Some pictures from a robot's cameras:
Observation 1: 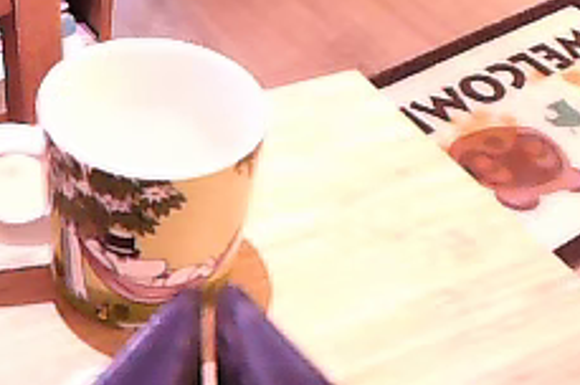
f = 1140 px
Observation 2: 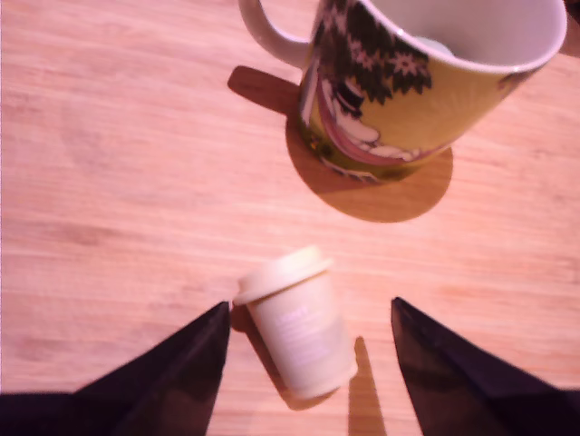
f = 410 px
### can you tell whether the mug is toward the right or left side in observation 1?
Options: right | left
left

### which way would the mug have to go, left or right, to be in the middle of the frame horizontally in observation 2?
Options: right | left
left

